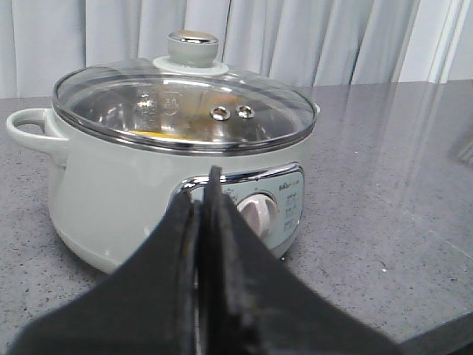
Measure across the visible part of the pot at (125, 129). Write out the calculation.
True size ≈ 20.6 cm
Opposite edges: (51, 160), (308, 135)
Apparent size = √((308 − 51)² + (160 − 135)²) = 258 px
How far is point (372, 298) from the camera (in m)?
0.374
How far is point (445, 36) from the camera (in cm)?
116.2
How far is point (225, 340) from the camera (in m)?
0.073
